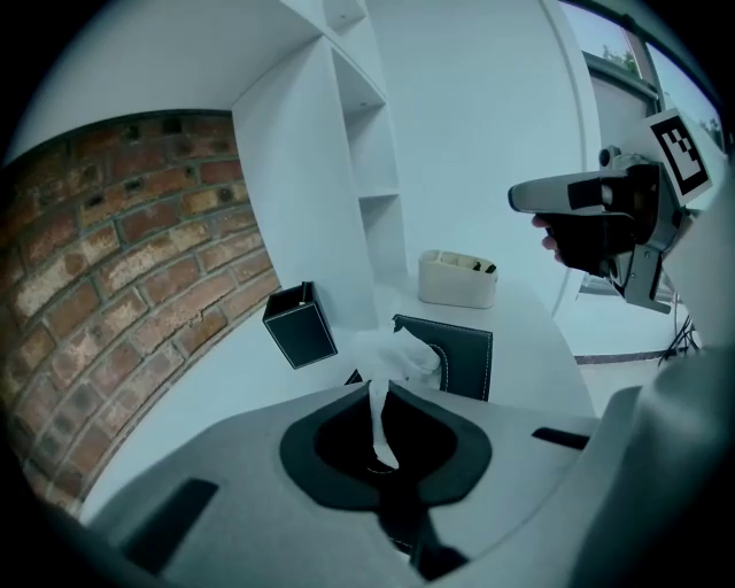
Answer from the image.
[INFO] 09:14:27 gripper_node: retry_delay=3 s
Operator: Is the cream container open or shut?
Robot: Open at the top
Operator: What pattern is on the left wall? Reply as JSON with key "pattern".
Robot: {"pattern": "brick"}
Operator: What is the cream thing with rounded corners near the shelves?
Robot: It is an open cream container with a few dark items inside.
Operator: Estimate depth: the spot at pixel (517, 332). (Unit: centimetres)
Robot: 27.0
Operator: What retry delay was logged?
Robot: The logged retry delay was 3 s.
